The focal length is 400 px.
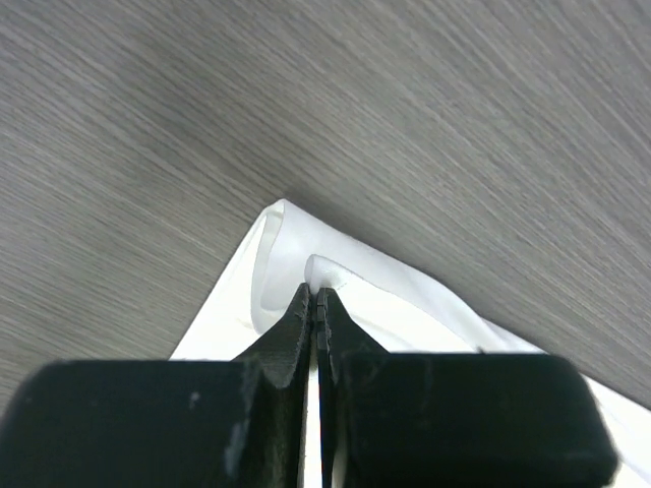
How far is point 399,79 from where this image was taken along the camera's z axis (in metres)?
0.197

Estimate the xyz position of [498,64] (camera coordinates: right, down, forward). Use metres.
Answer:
(0.088, -0.093, 0.202)

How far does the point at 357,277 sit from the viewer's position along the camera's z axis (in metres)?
0.215

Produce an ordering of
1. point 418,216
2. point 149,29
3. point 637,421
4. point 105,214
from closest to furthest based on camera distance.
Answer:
point 149,29
point 105,214
point 418,216
point 637,421

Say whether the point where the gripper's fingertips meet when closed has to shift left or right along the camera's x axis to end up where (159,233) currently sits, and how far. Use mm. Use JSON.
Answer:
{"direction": "left", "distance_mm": 82}

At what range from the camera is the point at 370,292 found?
220mm

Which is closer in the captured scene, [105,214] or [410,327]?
[105,214]

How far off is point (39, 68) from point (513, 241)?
0.843ft

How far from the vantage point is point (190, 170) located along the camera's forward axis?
194mm

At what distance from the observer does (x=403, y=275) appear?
228 mm

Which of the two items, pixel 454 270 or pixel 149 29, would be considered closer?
pixel 149 29

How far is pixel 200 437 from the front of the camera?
30mm

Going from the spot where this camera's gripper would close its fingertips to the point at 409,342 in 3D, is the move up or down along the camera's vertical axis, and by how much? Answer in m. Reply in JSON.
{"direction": "down", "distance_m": 0.039}

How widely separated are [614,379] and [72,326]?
36.7 centimetres

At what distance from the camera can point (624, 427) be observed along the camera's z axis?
0.313m

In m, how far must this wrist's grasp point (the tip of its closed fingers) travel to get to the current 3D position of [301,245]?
0.063

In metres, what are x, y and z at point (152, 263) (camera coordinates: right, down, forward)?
(-0.091, 0.009, 0.207)

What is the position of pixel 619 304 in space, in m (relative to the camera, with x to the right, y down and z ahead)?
(0.202, 0.040, 0.272)

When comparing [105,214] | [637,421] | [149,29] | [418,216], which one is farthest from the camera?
[637,421]

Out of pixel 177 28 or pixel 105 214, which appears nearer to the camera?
pixel 177 28

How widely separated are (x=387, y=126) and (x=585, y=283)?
6.81 inches

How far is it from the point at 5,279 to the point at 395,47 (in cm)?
22.3

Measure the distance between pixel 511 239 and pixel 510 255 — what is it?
1.1 centimetres

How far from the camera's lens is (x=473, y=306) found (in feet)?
0.824

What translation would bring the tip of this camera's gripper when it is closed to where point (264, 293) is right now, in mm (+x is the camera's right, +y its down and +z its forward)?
(-30, 7, 68)

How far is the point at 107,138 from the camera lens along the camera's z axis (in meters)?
0.183
